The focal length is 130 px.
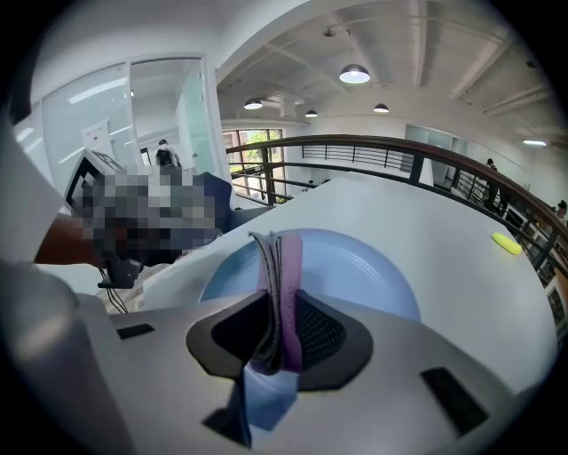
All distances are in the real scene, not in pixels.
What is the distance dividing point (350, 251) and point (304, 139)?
41.00 inches

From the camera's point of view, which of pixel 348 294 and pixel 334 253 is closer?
pixel 348 294

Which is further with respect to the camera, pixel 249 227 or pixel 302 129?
pixel 302 129

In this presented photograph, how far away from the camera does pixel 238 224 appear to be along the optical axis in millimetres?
993

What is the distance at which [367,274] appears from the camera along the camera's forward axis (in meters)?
0.16

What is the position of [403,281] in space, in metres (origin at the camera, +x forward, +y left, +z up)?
(0.126, -0.148, -0.070)

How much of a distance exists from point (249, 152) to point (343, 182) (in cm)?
619.8

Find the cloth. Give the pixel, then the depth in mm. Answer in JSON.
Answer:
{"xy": [278, 289], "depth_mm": 104}

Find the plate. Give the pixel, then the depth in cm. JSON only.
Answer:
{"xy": [355, 271], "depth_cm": 17.1}

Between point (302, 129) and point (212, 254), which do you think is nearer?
point (212, 254)

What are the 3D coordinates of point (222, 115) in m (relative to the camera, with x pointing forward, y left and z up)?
(3.542, 2.062, 3.637)

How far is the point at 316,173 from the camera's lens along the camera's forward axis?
759.1cm

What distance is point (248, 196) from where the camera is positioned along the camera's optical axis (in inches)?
83.63

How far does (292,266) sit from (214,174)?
2.17 meters

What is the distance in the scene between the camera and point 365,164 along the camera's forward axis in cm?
531.0

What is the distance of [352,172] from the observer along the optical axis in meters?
0.72

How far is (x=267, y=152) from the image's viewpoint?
135.7 cm

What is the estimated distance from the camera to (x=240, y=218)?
1.08 m

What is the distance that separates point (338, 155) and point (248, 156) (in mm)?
4421
